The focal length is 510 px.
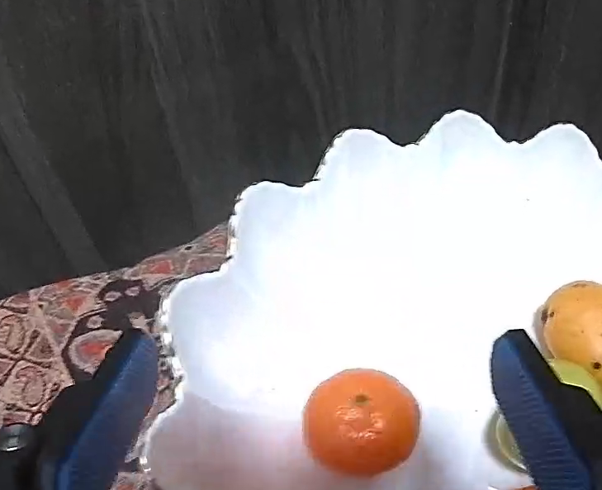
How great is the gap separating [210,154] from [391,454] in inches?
10.42

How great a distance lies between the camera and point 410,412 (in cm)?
19.3

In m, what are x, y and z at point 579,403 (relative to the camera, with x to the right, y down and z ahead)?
(0.052, 0.031, 0.083)

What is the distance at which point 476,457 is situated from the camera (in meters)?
0.204

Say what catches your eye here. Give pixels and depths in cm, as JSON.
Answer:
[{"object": "yellow mango", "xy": [599, 342], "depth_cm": 19.7}, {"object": "white scalloped bowl", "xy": [412, 202], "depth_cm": 25.7}, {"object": "orange", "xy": [360, 421], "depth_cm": 18.4}]

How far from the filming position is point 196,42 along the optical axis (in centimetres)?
30.9

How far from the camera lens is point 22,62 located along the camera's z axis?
0.853ft

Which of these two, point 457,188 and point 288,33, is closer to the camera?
point 457,188

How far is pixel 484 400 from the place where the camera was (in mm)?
220

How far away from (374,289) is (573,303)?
9.8 cm

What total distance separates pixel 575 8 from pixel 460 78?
0.443 feet

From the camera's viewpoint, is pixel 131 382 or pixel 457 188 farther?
pixel 457 188

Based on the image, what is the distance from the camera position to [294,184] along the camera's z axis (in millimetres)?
438

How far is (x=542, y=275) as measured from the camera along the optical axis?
24.8 centimetres

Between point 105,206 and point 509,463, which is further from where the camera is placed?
point 105,206

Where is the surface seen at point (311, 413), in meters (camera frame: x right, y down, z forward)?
(0.004, 0.067, 0.195)

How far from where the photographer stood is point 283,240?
234mm

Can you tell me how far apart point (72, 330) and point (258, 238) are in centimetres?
13.1
